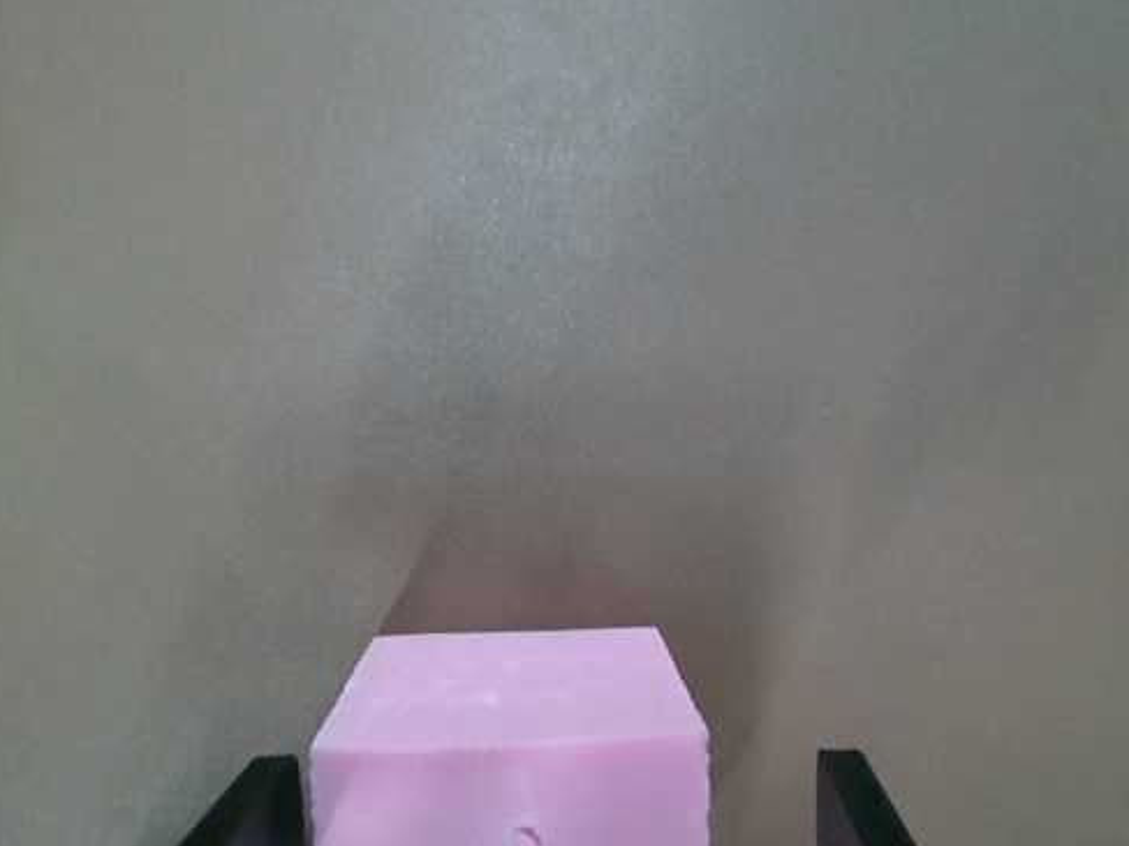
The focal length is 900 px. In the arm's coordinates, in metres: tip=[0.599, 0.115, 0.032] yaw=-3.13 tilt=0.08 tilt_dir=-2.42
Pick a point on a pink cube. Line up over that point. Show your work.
Pink cube: at (510, 821)
Spot straight below the gripper: (559, 768)
Error right in the image ≈ -0.008 m
Error up in the image ≈ 0.001 m
Image right, in the arm's axes = (cos(yaw), sin(yaw)) = (cos(-3.13), sin(-3.13)) = (-1.000, -0.012)
Image up, in the arm's axes = (-sin(yaw), cos(yaw)) = (0.012, -1.000)
Move = error right × image right + error up × image up = -0.008 × (-1.000, -0.012) + 0.001 × (0.012, -1.000) = (0.008, -0.001) m
New position = tip + move = (0.599, 0.115) + (0.008, -0.001) = (0.607, 0.114) m
Distance to move = √(0.008² + (-0.001)²) = 0.008 m
Lined up before the move (within 0.02 m)? 0.008 < 0.02, so yes
